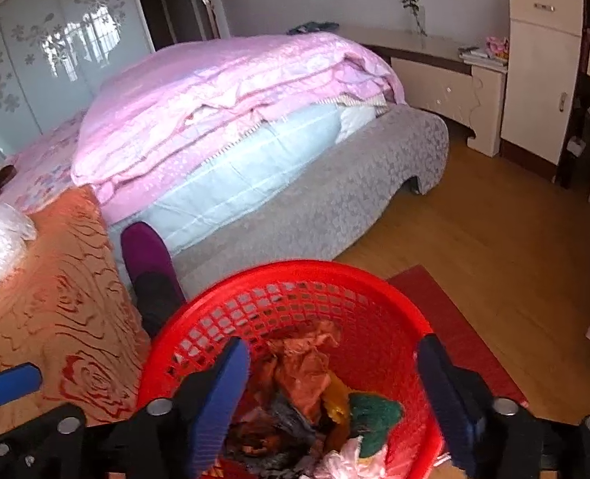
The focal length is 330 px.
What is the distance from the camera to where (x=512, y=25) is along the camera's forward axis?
79.8cm

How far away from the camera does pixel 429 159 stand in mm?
993

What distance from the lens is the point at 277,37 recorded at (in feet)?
3.474

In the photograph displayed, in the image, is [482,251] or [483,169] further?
[483,169]

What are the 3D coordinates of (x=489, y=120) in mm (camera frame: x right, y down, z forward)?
(778, -508, 1140)

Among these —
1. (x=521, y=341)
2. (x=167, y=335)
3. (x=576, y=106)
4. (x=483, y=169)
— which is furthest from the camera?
(x=483, y=169)

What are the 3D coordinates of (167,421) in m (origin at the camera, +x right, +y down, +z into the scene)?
(-0.032, 0.043, 0.068)

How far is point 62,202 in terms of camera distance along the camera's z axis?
36.8 cm

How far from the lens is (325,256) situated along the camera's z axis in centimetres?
93.6

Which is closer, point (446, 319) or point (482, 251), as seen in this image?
point (446, 319)

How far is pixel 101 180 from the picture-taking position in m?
0.627

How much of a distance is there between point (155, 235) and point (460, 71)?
1.269 m

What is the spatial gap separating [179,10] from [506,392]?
4.484m

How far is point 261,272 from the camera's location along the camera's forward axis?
0.846ft

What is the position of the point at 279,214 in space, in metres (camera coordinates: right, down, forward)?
(-0.037, -0.059, 0.800)

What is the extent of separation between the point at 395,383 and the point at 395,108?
943mm

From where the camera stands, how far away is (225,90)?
0.704 meters

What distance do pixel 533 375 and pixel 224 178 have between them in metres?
0.854

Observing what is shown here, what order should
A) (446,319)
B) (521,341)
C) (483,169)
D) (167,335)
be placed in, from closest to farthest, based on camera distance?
(167,335) → (446,319) → (521,341) → (483,169)

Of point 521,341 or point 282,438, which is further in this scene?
point 521,341

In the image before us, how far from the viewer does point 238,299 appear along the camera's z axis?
0.261m

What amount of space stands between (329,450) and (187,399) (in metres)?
0.234

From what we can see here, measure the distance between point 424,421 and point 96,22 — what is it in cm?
389.5
